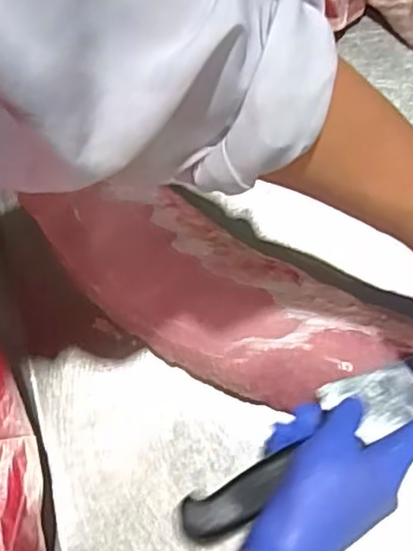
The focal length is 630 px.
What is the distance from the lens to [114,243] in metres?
0.53

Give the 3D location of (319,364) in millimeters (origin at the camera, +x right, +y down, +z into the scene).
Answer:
(89, 68, 491)

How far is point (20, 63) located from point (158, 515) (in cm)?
39.6

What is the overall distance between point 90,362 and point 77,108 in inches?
13.58

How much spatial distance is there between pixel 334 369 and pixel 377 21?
1.216 feet

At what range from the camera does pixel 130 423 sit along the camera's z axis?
549 mm

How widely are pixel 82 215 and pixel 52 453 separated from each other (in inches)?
7.70

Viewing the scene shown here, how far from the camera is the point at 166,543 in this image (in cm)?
51.6

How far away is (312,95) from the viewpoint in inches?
11.19

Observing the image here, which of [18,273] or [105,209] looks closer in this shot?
[105,209]

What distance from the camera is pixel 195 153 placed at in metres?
0.31

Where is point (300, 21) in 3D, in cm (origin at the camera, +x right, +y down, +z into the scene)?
(4.4, -11.8, 28.6)

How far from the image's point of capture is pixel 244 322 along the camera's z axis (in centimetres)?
50.7

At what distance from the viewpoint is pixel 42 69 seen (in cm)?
23.7

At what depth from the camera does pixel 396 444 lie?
1.422 feet

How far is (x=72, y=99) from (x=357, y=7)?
0.46 m

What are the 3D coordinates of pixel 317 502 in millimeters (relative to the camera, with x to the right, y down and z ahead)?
(71, 142, 403)

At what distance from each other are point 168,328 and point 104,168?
245 millimetres

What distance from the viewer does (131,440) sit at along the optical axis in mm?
545
